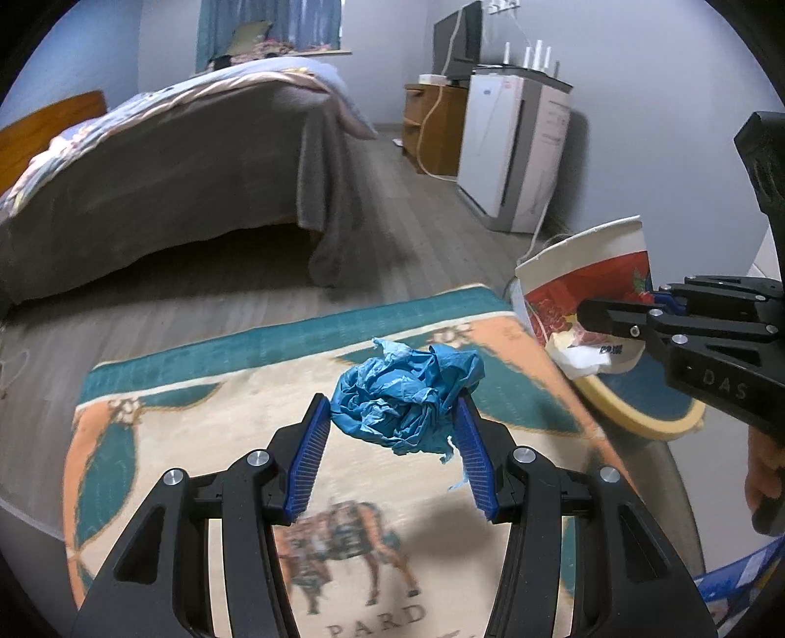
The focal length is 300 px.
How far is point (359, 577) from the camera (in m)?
0.141
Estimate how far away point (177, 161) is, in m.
0.484
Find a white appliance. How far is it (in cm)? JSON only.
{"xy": [516, 109], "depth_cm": 69.5}
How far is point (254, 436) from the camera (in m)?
0.208
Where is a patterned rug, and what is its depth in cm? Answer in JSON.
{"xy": [385, 548], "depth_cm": 15.8}
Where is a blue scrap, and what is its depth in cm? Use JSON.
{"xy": [396, 399], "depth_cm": 10.7}
